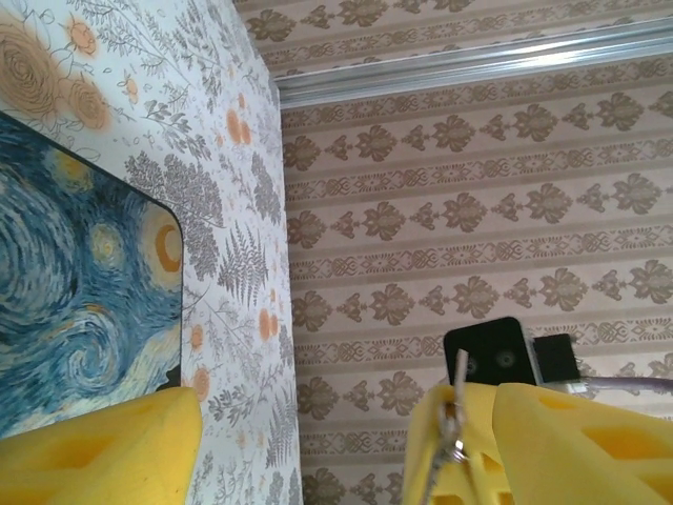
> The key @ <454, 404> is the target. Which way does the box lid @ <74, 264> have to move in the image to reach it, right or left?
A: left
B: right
B
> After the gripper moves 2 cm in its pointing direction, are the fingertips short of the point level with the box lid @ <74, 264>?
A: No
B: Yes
B
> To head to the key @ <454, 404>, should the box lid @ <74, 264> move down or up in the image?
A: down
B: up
A
